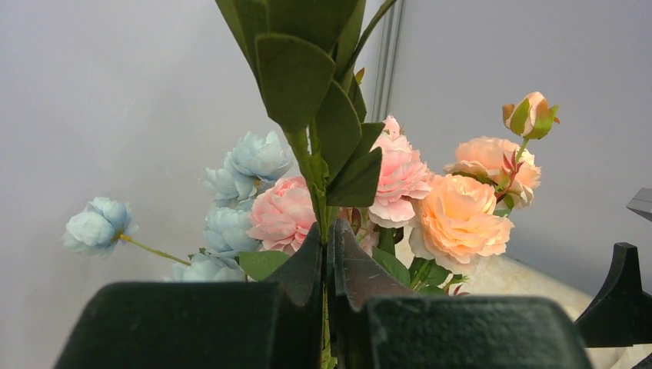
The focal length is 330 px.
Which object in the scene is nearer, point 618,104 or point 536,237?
point 618,104

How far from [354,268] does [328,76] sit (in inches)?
1.90

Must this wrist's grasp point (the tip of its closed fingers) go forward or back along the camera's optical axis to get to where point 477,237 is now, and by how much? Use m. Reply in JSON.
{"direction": "forward", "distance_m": 0.068}

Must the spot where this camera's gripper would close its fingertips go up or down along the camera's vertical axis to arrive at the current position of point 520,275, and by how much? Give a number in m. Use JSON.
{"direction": "down", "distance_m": 0.179}

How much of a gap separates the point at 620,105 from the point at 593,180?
0.478 feet

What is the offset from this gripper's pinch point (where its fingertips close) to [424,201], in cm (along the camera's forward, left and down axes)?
(8.2, -6.4, -0.8)

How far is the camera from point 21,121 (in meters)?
0.297

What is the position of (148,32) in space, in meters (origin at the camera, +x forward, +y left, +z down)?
(0.359, 0.199, -0.166)

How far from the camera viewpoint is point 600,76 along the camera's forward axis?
0.552m

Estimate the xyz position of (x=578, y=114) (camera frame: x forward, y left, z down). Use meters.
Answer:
(0.596, -0.448, -0.126)

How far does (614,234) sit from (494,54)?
0.429 metres

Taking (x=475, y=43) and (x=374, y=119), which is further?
(x=374, y=119)

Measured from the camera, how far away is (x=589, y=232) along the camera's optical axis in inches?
26.64

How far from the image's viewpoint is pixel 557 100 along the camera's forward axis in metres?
0.604

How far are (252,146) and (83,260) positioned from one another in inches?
10.40

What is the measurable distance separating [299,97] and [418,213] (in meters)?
0.176

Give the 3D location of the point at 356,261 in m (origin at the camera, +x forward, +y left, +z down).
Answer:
(0.092, -0.007, 0.021)

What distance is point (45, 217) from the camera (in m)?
0.332

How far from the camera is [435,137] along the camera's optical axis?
78.3 centimetres

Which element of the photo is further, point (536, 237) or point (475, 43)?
point (536, 237)

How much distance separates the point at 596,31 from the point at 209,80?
606mm

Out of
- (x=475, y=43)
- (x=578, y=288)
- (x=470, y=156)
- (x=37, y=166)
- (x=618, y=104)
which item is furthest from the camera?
(x=578, y=288)

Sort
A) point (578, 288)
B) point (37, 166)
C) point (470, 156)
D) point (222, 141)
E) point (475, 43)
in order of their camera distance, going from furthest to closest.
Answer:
point (578, 288) → point (475, 43) → point (222, 141) → point (37, 166) → point (470, 156)

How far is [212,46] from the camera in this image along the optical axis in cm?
42.2

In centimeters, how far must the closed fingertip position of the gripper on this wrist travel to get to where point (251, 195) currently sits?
17.1

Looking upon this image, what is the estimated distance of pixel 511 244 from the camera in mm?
791

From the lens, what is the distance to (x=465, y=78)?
0.684 metres
